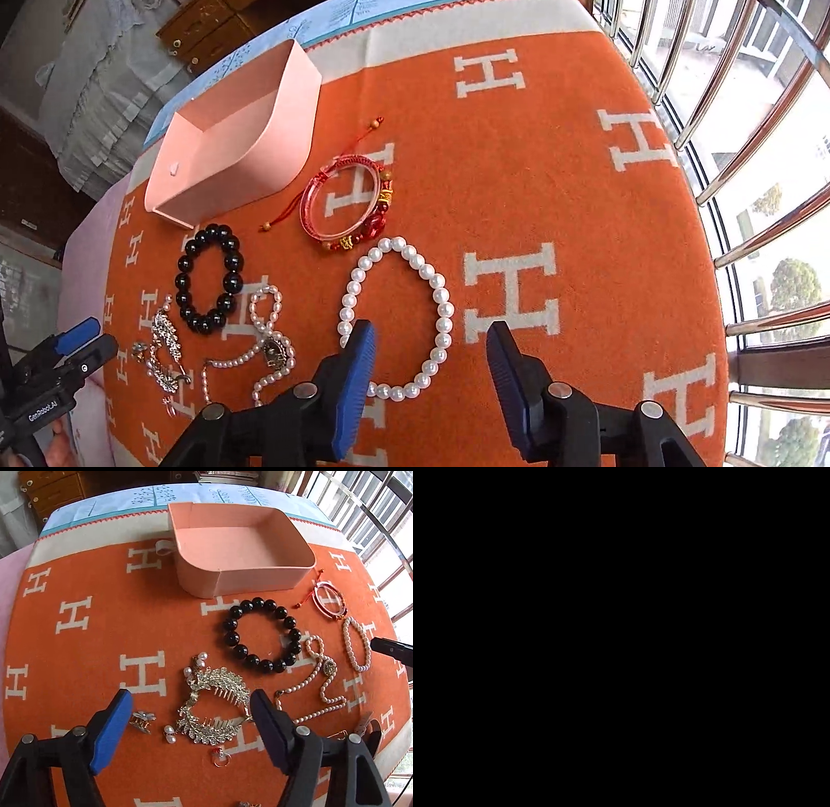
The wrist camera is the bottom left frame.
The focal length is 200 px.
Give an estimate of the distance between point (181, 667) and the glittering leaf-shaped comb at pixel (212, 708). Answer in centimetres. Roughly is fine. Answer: 5
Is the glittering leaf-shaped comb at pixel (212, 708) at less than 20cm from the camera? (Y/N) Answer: Y
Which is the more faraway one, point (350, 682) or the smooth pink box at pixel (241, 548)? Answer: smooth pink box at pixel (241, 548)
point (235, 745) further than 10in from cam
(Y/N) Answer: N
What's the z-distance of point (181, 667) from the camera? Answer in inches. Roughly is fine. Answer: 7
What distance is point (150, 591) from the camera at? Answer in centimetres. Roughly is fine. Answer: 21
